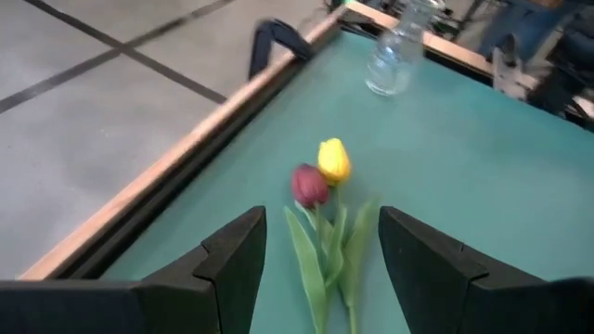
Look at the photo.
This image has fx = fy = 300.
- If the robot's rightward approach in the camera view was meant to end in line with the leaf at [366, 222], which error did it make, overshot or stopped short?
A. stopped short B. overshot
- A
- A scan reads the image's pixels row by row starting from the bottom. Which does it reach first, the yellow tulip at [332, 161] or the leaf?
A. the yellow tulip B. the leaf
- B
